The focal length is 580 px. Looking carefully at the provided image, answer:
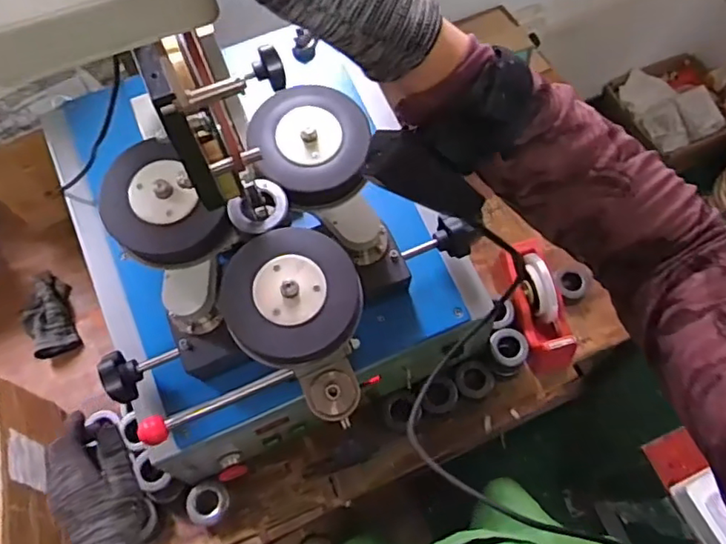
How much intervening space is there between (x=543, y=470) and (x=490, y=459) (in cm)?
13.0

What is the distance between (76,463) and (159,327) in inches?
11.30

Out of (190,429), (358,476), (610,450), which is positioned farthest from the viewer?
(610,450)

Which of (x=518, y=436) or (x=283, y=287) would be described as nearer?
(x=283, y=287)

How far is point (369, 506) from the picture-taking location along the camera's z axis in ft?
4.505

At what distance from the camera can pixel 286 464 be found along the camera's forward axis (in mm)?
906

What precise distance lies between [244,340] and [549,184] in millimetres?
352

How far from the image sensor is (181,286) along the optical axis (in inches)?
26.66

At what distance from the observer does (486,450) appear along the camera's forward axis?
148.2 centimetres

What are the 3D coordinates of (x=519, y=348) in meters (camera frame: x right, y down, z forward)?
(0.244, 0.120, 0.903)

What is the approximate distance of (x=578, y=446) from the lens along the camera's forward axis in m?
1.438

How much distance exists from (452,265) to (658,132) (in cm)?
120.3

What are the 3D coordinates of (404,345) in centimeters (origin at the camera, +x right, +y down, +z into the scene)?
(5.9, 10.4, 82.3)

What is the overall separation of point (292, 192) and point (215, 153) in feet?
0.343

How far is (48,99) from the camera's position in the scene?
958 mm

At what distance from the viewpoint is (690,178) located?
1735 millimetres

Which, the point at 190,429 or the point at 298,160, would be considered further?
the point at 190,429

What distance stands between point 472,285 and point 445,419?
0.238 metres

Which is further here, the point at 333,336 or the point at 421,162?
the point at 333,336

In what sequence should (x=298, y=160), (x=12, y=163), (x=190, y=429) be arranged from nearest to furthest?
1. (x=298, y=160)
2. (x=190, y=429)
3. (x=12, y=163)

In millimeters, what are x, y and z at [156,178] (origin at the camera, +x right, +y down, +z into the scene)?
(-213, -97, 614)

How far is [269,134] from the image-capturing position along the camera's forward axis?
63.7 cm

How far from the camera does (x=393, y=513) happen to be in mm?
1371
